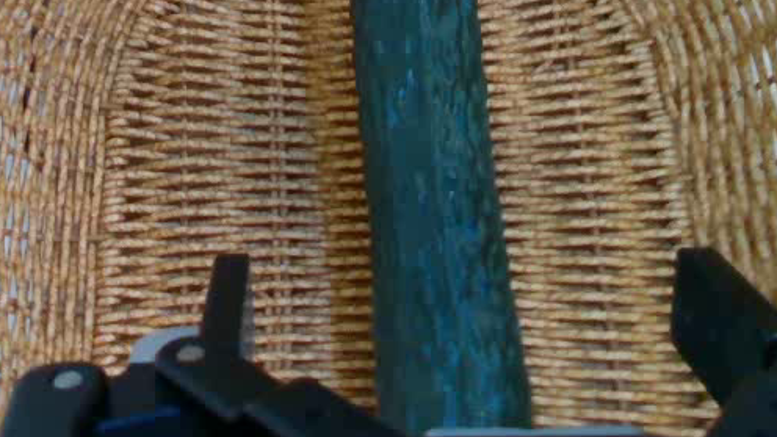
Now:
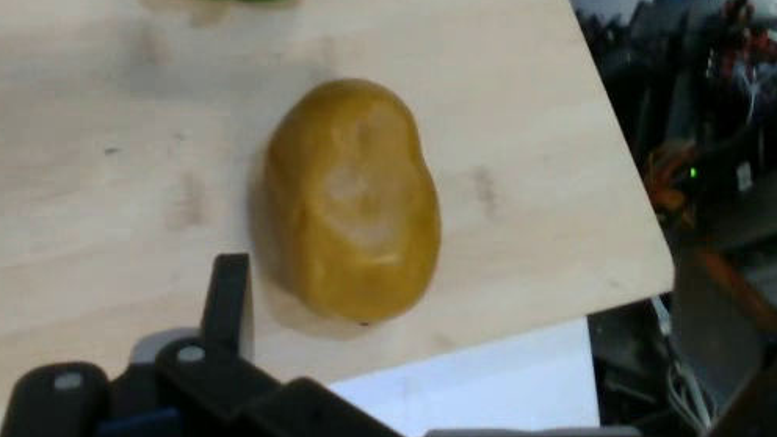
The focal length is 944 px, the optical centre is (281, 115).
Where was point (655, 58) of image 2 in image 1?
out of view
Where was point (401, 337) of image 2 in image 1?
out of view
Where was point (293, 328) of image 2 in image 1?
out of view
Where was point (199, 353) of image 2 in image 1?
on the gripper
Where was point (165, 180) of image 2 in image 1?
out of view
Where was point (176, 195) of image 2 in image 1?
out of view
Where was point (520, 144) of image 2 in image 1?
out of view
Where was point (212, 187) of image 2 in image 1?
out of view
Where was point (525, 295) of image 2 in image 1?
out of view
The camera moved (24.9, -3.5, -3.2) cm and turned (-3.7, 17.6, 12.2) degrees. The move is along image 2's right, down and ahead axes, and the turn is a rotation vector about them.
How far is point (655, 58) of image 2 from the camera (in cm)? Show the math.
In image 1: out of view, so can't triangulate
Depth by eye ≈ 76.3 cm
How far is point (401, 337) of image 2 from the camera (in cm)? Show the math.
In image 1: out of view, so can't triangulate
Depth by eye ≈ 37.8 cm
